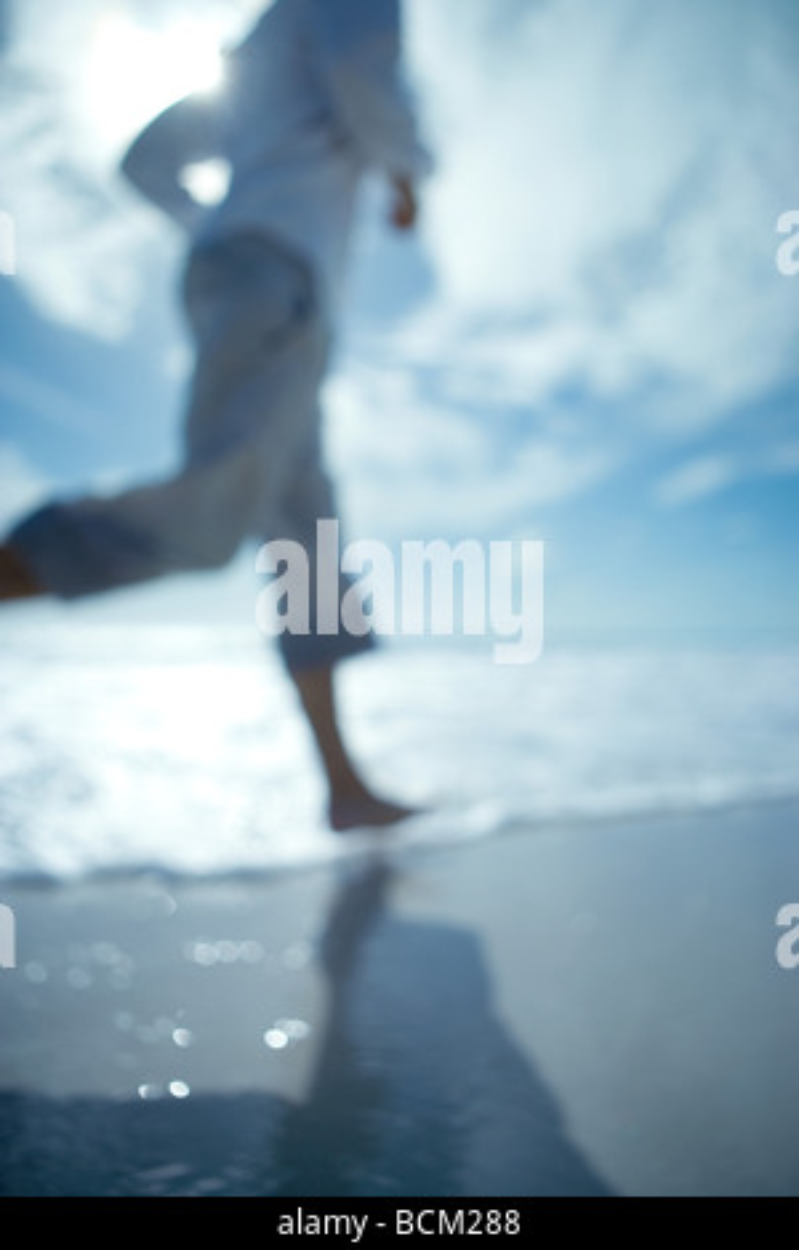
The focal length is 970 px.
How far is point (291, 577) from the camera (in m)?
2.683
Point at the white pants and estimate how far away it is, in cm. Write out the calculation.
Location: (219, 449)
Endpoints: (139, 582), (304, 267)
Size in the image = √((304 − 139)² + (582 − 267)²) = 356 px
Real size ≈ 80.0 cm
Depth = focal length × real size / size in the image = 970 × 80.0 / 356 = 218.0 cm
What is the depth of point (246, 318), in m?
2.193
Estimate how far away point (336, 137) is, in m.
2.418
